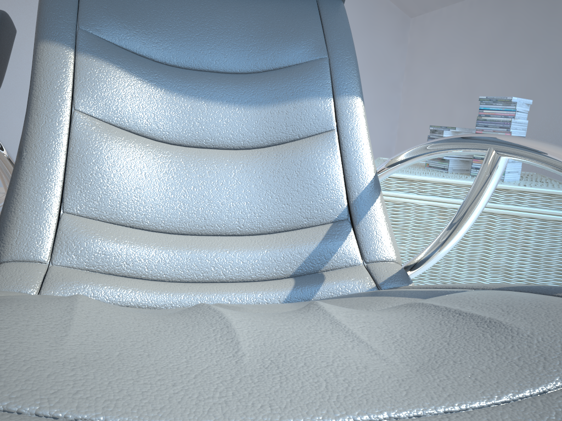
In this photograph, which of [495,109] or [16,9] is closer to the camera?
[495,109]

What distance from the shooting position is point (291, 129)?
3.34ft

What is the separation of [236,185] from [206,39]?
1.23 ft

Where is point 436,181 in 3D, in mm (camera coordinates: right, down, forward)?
(523, -97, 1641)

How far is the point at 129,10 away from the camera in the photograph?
1.05m

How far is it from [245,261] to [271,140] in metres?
0.28

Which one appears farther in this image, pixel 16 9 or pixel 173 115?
pixel 16 9

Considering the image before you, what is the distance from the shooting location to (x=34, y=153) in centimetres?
82

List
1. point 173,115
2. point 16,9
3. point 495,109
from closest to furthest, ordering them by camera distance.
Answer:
1. point 173,115
2. point 495,109
3. point 16,9

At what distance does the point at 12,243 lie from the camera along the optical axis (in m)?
0.75

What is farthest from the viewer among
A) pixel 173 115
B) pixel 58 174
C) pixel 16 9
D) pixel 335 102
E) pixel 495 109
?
pixel 16 9

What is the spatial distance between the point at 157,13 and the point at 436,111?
274 centimetres

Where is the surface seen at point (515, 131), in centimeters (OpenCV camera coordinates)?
(83, -28, 171)

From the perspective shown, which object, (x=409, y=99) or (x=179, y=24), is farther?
(x=409, y=99)

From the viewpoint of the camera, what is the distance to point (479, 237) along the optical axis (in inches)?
64.4

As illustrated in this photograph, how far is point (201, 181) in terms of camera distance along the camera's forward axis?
93 centimetres

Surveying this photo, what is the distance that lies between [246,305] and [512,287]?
13.3 inches

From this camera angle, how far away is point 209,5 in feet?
3.76

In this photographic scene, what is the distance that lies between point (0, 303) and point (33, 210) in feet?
1.53

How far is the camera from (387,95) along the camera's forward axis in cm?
390

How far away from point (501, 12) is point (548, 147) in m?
2.63

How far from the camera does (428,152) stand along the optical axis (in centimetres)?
87

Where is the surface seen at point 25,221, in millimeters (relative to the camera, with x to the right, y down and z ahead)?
(-403, 18, 768)
